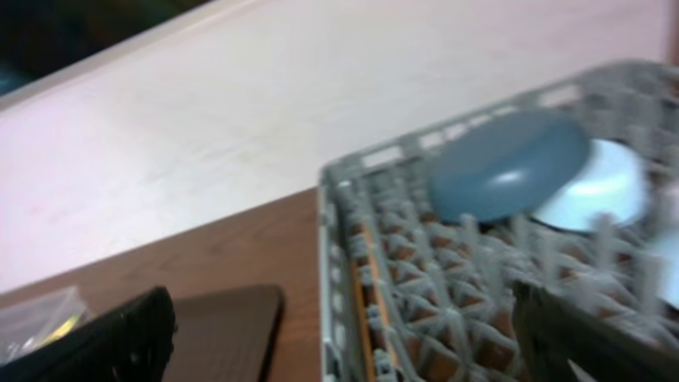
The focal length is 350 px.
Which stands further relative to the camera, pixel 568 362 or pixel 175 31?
pixel 175 31

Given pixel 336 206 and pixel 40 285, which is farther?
pixel 40 285

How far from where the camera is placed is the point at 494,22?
557 millimetres

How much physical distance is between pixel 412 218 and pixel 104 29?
631 mm

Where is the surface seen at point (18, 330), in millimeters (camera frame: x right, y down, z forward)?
(-526, 233, 566)

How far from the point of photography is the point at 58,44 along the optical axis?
2.039 feet

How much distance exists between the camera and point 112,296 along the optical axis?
0.659 m

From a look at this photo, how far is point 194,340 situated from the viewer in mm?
484

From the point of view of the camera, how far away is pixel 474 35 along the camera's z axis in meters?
0.567

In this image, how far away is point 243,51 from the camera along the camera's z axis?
1.876ft

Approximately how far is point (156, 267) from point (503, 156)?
65.6cm

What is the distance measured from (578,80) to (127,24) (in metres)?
0.747

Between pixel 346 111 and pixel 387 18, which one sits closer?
pixel 387 18

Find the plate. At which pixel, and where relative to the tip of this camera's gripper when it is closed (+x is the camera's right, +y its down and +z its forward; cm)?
[509,165], offset (18.0, -6.0, 26.2)

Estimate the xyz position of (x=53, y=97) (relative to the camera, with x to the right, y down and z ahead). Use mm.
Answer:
(-502, -164, 605)

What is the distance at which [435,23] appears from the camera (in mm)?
556

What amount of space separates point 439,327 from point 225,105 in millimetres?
499

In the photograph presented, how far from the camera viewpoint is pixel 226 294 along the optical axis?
53.3cm
